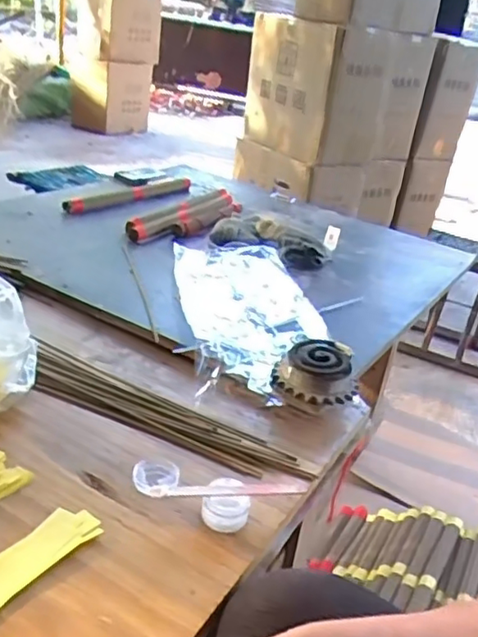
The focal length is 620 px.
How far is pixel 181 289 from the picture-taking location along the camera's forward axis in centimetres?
75.7

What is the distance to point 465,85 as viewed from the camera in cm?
210.2

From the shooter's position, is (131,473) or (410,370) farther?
(410,370)

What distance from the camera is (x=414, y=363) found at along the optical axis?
5.319ft

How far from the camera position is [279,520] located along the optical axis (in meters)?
0.492

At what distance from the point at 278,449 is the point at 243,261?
362 mm

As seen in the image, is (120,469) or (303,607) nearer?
(303,607)

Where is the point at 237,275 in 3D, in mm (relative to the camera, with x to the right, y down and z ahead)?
(-2, -57, 825)

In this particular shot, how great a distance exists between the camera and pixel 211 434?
1.847 feet

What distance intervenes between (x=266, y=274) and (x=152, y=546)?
0.469 metres

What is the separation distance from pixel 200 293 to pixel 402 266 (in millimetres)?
396

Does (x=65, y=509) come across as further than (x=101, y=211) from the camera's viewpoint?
No

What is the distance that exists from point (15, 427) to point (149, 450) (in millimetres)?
119

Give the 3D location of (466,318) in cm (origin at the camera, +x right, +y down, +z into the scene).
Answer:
(63.7, 0.0, 172.3)

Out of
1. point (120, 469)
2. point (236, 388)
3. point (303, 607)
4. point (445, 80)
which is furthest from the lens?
point (445, 80)

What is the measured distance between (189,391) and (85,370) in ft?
0.355

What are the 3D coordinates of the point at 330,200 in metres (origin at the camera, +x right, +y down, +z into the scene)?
(0.296, -0.384, 2.007)

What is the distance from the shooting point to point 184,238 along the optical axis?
3.244ft

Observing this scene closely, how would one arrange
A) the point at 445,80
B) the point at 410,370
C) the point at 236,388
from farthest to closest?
the point at 445,80
the point at 410,370
the point at 236,388

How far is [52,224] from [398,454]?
2.574 feet

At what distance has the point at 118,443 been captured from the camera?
54.8cm

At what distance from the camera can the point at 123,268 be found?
0.840 meters

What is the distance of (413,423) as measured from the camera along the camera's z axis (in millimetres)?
1346
